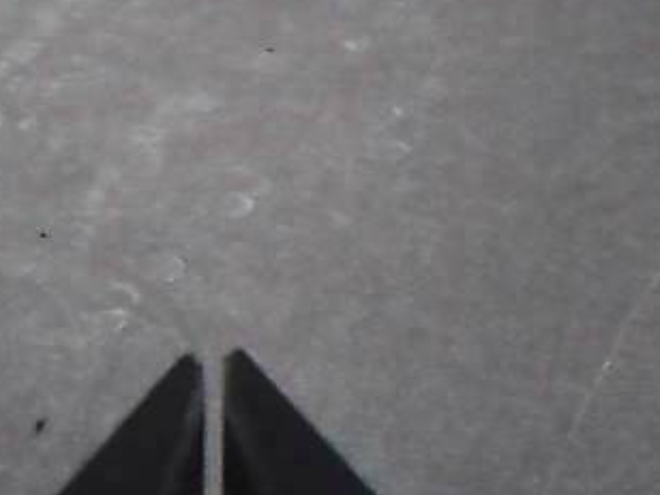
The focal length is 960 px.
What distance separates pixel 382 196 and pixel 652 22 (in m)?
0.205

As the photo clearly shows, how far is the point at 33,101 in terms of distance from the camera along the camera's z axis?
0.412m

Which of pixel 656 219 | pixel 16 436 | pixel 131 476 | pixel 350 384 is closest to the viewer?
pixel 131 476

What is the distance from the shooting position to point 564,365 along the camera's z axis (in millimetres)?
301

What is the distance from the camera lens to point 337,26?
478 millimetres

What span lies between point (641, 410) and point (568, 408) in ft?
0.064

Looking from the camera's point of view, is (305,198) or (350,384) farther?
(305,198)

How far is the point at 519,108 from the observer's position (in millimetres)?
420

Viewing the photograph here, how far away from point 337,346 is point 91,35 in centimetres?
24.5

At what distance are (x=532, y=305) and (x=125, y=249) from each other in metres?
0.136

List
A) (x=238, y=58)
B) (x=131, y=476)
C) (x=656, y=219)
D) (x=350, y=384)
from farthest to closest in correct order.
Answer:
(x=238, y=58)
(x=656, y=219)
(x=350, y=384)
(x=131, y=476)

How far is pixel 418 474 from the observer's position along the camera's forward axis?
0.874 ft

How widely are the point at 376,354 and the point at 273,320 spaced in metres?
0.034

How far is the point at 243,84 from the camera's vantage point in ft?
1.410

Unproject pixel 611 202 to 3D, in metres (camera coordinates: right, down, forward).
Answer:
(0.101, -0.017, 0.367)

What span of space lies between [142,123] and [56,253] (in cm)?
9.2

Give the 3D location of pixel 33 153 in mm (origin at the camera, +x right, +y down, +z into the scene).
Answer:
(-120, -38, 381)

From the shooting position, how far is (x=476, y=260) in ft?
1.109

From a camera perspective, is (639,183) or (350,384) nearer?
(350,384)

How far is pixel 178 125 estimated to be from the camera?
0.401 metres

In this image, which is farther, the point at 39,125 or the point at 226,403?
the point at 39,125

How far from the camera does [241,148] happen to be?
1.271 feet

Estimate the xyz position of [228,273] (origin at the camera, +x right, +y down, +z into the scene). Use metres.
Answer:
(-0.034, 0.009, 0.326)
